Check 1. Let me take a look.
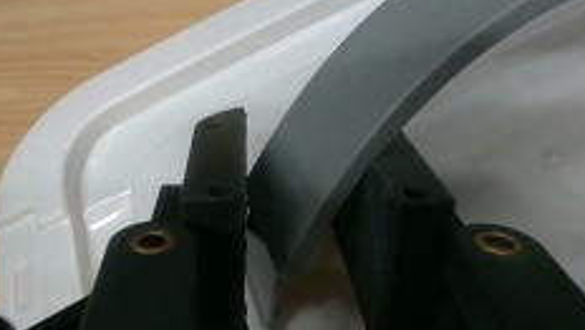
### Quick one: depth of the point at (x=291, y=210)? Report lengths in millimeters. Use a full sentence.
The point at (x=291, y=210) sits 91 millimetres from the camera.

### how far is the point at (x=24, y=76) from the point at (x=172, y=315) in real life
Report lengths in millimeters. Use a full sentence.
The point at (x=24, y=76) lies at a distance from the point at (x=172, y=315) of about 170 millimetres.

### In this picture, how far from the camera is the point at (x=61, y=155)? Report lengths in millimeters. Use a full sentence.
Measured from the camera, the point at (x=61, y=155) is 161 millimetres away.

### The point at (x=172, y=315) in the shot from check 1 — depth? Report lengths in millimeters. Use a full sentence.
The point at (x=172, y=315) in the shot from check 1 appears at a camera distance of 61 millimetres.

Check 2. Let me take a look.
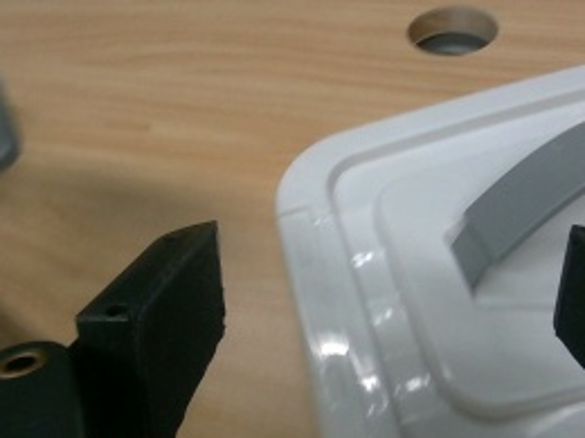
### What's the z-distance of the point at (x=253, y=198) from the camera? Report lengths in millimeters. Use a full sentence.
The camera is separated from the point at (x=253, y=198) by 221 millimetres.

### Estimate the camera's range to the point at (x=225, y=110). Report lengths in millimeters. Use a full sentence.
The camera sees the point at (x=225, y=110) at a depth of 265 millimetres.

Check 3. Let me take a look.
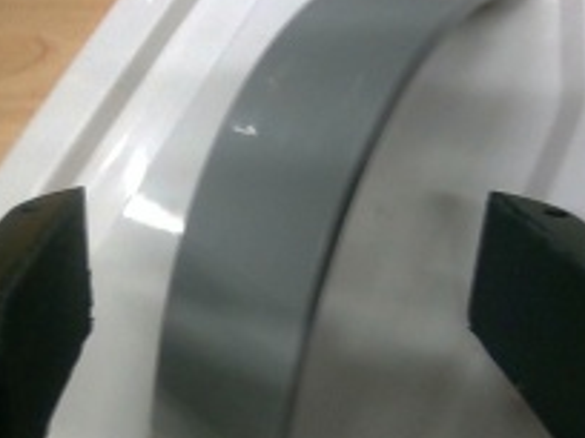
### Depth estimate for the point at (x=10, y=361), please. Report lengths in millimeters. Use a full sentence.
The scene depth at the point at (x=10, y=361) is 65 millimetres.

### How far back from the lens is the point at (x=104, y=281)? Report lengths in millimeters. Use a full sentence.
Seen from the camera, the point at (x=104, y=281) lies at a depth of 138 millimetres.

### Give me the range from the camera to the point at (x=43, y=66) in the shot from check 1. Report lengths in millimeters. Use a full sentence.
As far as I can tell, the point at (x=43, y=66) in the shot from check 1 is 197 millimetres from the camera.

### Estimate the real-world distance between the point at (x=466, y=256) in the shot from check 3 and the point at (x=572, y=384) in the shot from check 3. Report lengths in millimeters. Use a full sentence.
The estimated distance from the point at (x=572, y=384) in the shot from check 3 to the point at (x=466, y=256) in the shot from check 3 is 40 millimetres.

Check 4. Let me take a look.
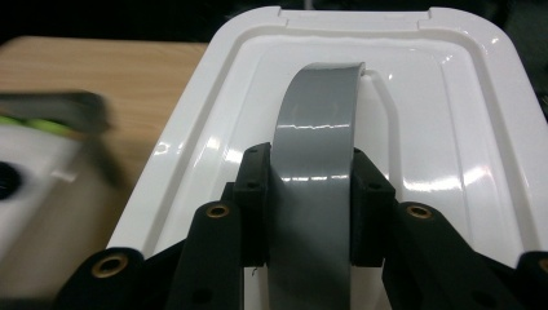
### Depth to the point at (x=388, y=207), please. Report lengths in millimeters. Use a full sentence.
The camera sees the point at (x=388, y=207) at a depth of 73 millimetres.

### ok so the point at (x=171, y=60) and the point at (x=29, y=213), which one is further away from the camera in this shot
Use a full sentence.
Checking the point at (x=171, y=60) against the point at (x=29, y=213), the farther from the camera turns out to be the point at (x=171, y=60).

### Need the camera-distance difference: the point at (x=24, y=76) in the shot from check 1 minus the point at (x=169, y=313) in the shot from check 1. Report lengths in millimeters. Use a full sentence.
Seen from the camera, the point at (x=24, y=76) in the shot from check 1 lies further off than the point at (x=169, y=313) in the shot from check 1 by about 136 millimetres.

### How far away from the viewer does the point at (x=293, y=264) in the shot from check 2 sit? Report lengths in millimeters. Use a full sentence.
The camera sees the point at (x=293, y=264) in the shot from check 2 at a depth of 183 millimetres.

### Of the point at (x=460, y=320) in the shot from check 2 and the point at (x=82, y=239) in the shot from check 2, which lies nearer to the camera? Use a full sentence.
Of the point at (x=460, y=320) in the shot from check 2 and the point at (x=82, y=239) in the shot from check 2, the shallower in depth is the point at (x=460, y=320) in the shot from check 2.

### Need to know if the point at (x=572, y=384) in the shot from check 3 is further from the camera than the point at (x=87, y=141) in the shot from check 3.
No.

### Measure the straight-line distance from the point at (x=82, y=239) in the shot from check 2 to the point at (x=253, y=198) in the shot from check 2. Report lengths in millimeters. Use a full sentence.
The straight-line distance between the point at (x=82, y=239) in the shot from check 2 and the point at (x=253, y=198) in the shot from check 2 is 79 millimetres.

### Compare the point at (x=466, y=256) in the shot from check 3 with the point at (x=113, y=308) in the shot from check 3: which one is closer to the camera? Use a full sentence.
Of the point at (x=466, y=256) in the shot from check 3 and the point at (x=113, y=308) in the shot from check 3, the shallower in depth is the point at (x=466, y=256) in the shot from check 3.

